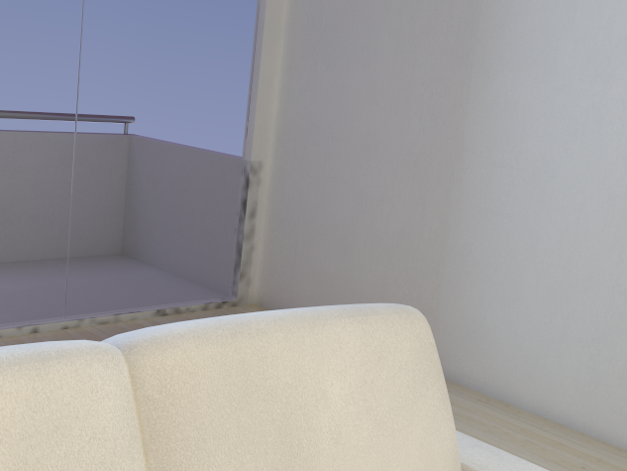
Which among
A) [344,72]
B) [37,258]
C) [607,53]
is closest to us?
[607,53]

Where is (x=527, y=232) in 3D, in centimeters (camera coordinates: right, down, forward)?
(84, -1, 356)

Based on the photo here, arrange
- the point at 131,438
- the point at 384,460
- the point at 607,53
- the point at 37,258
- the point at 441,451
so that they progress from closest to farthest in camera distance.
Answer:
the point at 131,438 → the point at 384,460 → the point at 441,451 → the point at 607,53 → the point at 37,258

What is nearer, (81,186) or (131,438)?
(131,438)

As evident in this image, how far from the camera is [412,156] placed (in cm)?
394

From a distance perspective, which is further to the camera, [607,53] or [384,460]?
[607,53]

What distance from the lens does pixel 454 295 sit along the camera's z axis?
3820 mm

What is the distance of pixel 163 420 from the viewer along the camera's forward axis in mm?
1175

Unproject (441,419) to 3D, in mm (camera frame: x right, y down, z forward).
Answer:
(220, 320, 1550)

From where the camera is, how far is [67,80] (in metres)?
3.70

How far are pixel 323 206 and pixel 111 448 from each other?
3278 mm

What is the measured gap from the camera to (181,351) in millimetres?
1213

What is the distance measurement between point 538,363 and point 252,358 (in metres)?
2.50

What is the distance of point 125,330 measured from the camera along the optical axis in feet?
13.1

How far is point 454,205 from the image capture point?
3798 millimetres

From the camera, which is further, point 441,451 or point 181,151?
point 181,151

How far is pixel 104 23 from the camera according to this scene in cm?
377

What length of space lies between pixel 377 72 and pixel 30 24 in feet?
5.09

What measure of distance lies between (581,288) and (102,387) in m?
2.63

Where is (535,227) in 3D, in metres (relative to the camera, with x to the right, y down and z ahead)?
(0.87, -0.03, 3.54)

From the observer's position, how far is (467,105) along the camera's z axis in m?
3.73

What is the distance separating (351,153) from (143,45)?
3.57ft

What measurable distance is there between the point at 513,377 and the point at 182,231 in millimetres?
1709
